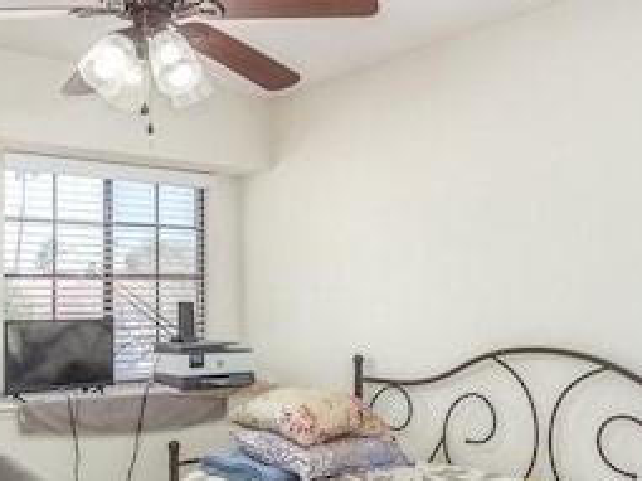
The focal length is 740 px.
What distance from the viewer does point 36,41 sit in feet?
9.94

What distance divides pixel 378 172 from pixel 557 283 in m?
1.00

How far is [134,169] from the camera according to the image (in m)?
3.68

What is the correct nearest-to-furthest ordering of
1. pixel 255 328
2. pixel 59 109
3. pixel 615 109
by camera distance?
pixel 615 109
pixel 59 109
pixel 255 328

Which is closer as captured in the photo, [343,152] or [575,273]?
[575,273]

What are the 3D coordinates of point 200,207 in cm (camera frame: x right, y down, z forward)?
(-68, -17, 402)

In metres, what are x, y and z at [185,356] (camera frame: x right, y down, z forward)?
(-0.63, 0.53, 3.28)

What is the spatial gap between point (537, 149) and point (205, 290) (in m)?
1.89

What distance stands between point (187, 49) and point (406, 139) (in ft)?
4.96

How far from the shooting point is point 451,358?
3139 mm

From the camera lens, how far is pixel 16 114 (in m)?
3.12

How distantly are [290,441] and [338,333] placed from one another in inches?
35.3

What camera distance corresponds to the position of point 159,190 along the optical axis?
12.5 feet

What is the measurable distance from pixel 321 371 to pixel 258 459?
0.97m

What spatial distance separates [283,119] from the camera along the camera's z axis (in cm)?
398

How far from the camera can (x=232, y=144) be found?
3.85 m

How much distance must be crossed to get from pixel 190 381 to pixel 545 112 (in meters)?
1.82

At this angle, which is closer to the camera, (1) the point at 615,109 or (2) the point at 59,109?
(1) the point at 615,109

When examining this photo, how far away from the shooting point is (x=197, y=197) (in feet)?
13.2

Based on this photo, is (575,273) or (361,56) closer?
(575,273)

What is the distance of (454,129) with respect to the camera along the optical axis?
10.4ft

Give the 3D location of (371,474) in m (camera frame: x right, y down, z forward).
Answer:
(0.18, 0.90, 2.82)

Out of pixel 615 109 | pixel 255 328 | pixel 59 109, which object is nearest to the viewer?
pixel 615 109
